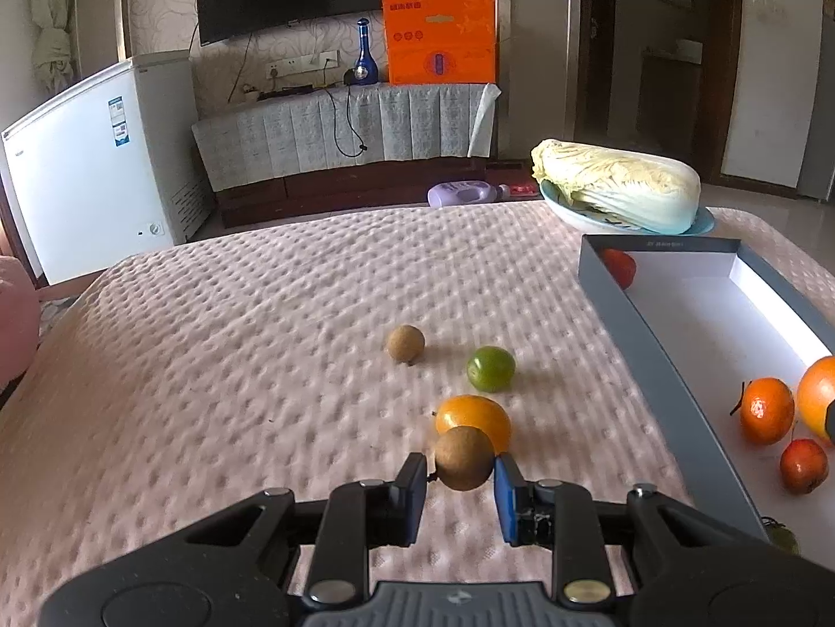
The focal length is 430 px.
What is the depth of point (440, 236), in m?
0.419
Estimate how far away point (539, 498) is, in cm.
10.9
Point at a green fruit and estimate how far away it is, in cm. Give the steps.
Position in the image: (491, 369)
Endpoints: (466, 366), (515, 371)
Span in the image = sqrt((515 - 466)**2 + (371 - 366)**2) = 49 px
True span ~ 2.9 cm
Distance = focal length * true span / span in the image = 430 * 2.9 / 49 = 25.4 cm
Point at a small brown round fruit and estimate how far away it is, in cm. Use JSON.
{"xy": [464, 459], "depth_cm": 15.3}
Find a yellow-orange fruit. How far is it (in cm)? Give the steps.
Position in the image: (470, 413)
Endpoints: (437, 406), (511, 433)
Span in the image = sqrt((511 - 437)**2 + (433 - 406)**2) = 79 px
True span ~ 4.0 cm
Distance = focal length * true span / span in the image = 430 * 4.0 / 79 = 21.8 cm
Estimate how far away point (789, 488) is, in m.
0.181
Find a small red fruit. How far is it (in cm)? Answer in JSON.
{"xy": [804, 465], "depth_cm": 17.3}
